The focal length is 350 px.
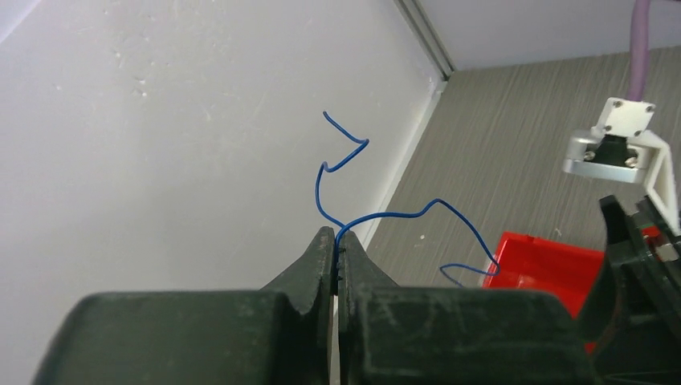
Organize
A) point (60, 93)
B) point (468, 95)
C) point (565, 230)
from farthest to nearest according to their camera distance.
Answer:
point (468, 95) → point (565, 230) → point (60, 93)

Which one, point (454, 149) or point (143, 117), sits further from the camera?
point (454, 149)

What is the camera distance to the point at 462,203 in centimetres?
60.0

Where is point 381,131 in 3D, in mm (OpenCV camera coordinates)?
(84, -127, 703)

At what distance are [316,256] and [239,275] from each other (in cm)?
47.7

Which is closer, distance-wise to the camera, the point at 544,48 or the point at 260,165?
the point at 260,165

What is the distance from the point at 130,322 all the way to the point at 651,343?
9.89 inches

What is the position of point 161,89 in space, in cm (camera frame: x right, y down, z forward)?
(-22.7, -13.4, 43.9)

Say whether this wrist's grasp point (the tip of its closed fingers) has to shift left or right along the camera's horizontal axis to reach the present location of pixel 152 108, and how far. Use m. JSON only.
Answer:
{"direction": "left", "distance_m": 0.235}

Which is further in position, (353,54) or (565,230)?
(353,54)

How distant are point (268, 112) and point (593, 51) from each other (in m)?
0.561

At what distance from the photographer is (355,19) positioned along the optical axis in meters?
0.622

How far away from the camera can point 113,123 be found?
0.411m

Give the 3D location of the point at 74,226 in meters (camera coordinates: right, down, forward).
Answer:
(-0.311, 0.037, 0.401)

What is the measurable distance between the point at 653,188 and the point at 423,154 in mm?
534

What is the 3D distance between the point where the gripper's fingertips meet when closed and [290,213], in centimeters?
44.9

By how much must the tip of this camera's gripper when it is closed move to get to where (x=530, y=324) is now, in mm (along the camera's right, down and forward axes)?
(20, -6, -117)

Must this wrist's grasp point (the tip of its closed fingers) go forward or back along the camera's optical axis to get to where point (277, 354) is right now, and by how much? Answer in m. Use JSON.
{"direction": "back", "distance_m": 0.113}

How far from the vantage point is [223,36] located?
1.571 feet

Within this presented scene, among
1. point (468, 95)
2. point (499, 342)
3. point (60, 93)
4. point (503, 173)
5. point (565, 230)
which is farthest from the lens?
point (468, 95)

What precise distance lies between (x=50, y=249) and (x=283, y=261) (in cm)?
31.3

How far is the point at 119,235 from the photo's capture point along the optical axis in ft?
1.417

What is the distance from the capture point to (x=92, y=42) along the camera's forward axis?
38.8 cm

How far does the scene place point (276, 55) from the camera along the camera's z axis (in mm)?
535

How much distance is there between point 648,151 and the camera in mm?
187

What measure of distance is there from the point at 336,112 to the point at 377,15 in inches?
8.22

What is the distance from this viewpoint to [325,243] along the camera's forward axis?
0.122 meters
